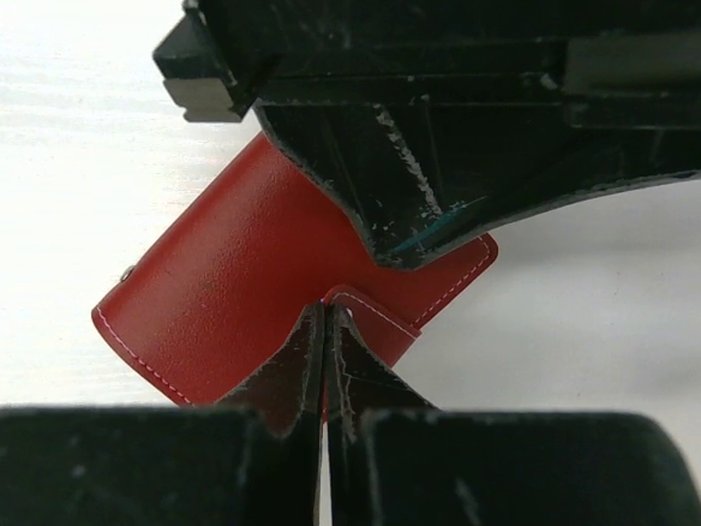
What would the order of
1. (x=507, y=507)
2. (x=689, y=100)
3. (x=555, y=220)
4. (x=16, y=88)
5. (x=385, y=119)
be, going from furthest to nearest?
(x=555, y=220) → (x=16, y=88) → (x=385, y=119) → (x=689, y=100) → (x=507, y=507)

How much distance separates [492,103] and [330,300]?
93mm

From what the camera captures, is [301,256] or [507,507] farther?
[301,256]

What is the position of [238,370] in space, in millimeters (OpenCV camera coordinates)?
(-34, 33, 157)

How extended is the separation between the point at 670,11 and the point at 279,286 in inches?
4.86

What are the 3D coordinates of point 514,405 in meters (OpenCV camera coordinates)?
(0.062, 0.054, 0.201)

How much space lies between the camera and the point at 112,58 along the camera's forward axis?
0.486ft

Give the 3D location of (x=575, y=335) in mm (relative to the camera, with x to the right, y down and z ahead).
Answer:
(84, 27, 199)

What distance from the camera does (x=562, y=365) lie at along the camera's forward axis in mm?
201

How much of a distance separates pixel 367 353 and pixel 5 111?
0.129 metres

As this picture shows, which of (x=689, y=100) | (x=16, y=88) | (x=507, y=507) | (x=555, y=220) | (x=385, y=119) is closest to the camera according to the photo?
(x=507, y=507)

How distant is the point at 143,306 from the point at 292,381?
0.079m

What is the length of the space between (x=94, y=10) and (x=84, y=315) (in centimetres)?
9.2

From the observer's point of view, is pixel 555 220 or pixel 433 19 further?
pixel 555 220

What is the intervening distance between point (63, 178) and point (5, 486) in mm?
145

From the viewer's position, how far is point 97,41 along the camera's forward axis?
0.480ft

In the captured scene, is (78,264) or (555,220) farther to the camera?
(555,220)

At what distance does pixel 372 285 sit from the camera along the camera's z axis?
0.515 ft

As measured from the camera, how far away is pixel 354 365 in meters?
0.098

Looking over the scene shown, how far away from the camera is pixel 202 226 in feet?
0.492

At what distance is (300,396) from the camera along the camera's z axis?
0.083 meters

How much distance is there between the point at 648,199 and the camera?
0.190m

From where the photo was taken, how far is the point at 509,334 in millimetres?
194
